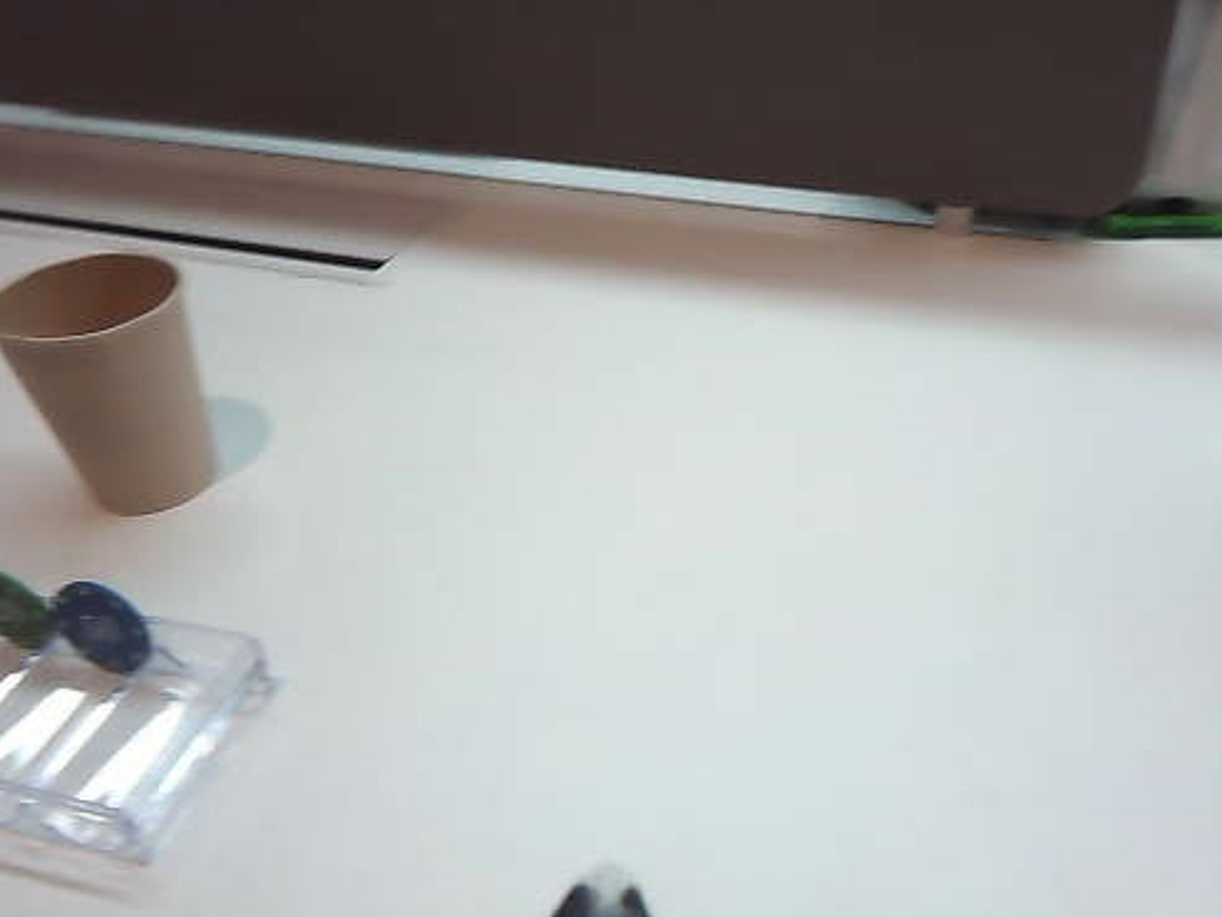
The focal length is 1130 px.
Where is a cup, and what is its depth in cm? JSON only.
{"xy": [108, 378], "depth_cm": 44.3}
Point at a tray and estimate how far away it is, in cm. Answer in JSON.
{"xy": [73, 731], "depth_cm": 39.4}
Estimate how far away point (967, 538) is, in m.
0.466
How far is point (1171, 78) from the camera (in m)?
0.650
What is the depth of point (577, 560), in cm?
46.0
